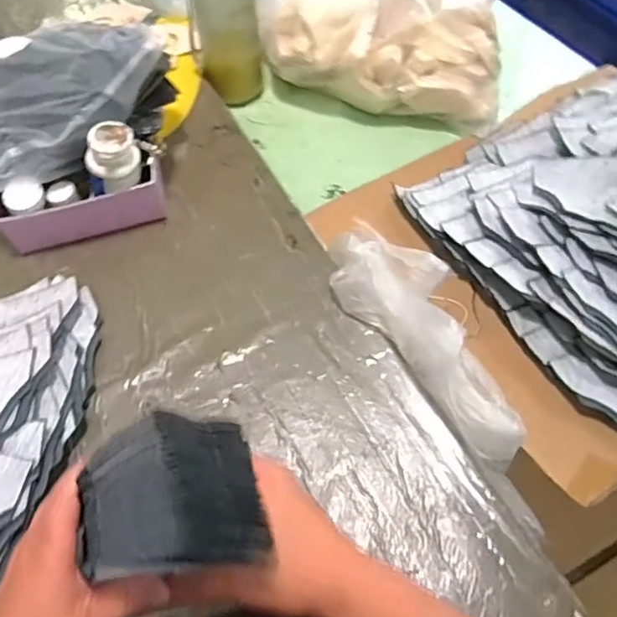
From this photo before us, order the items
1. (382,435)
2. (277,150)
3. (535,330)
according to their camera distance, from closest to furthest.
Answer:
(382,435), (535,330), (277,150)

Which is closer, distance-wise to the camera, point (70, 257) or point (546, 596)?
point (546, 596)

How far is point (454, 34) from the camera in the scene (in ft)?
2.212

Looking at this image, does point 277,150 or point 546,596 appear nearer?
point 546,596

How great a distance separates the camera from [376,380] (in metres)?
0.503

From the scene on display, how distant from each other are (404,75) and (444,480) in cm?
45.0

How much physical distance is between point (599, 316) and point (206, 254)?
36.2 centimetres

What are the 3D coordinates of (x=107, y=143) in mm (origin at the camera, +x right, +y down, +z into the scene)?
(-187, -154, 510)

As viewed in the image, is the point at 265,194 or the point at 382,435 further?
the point at 265,194

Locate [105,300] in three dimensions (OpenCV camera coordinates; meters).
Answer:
(-0.200, -0.009, 0.554)

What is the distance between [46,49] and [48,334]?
0.270 metres

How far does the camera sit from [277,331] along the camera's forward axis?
0.532 metres

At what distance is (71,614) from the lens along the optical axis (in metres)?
0.351

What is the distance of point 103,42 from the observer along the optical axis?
507 mm

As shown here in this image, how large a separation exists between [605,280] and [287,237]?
28.8 centimetres

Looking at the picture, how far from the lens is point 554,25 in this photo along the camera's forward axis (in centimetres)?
158.9

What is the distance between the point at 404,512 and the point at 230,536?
0.533 feet

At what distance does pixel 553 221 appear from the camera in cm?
56.4

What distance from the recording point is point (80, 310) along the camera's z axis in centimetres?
53.9

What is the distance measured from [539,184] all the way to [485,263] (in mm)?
116

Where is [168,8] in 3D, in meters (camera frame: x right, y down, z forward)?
(-0.197, -0.421, 0.754)

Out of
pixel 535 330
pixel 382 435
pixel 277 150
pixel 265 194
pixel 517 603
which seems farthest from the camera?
pixel 277 150

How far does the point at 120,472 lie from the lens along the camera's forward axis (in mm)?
360
